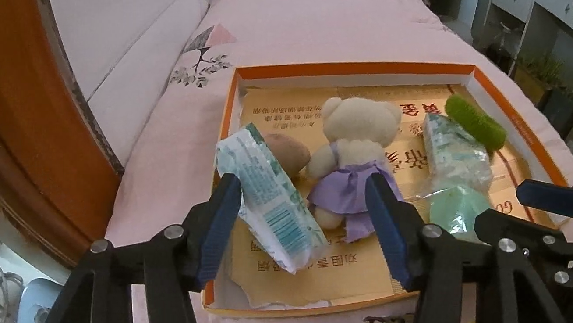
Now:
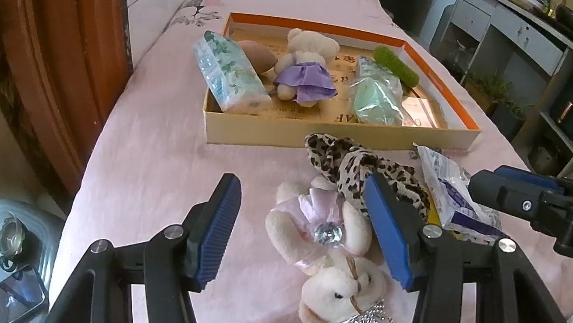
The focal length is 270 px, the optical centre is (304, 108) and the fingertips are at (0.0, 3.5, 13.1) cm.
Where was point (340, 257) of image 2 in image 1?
out of view
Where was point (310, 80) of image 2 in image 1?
[363, 202]
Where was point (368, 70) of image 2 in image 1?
[444, 146]
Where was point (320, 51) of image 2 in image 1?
[375, 136]
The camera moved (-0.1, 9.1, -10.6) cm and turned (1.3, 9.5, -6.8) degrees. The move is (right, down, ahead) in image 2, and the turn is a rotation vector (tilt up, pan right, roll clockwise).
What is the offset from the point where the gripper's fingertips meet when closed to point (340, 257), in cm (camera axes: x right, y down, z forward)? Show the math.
Match in image 1: out of view, so can't triangulate
Depth by eye ≈ 13.6 cm
Right of the camera ≈ 2.0 cm
Down from the camera ≈ 8.5 cm
From the fingertips = (right, down, depth) - fingertips = (2.0, 8.5, 13.6) - (0.0, 3.5, 13.1) = (2.0, 5.0, 0.5) cm
If I closed now, would that point be between the fingertips? no
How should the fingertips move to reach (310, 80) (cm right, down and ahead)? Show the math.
Match in image 1: (363, 202)
Lens distortion: small
Without the rotation = (363, 202) rotated by (-1.3, -9.5, 6.8) degrees = (306, 211)
Disparity in y = 211 - 80 = 131 px
Pixels from centre = 211 - 108 = 103 px
Depth = (focal length * move down - pixels from centre * move ahead) / disparity = (270 * 9.1 - 103 * (-10.6)) / 131 = (2457 - (-1091.8)) / 131 = 3548.8 / 131 = 27.1 cm
Right of the camera = (x - centre x) * depth / focal length = (310 - 304) * 27.1 / 270 = 0.6 cm
Down from the camera = (y - centre y) * depth / focal length = (80 - 108) * 27.1 / 270 = -2.8 cm
From the fingertips = (right, down, depth) - fingertips = (0.6, -2.8, 27.1) - (0.0, 3.5, 13.1) = (0.6, -6.3, 14.0) cm
If I closed now, would that point be between the fingertips? no
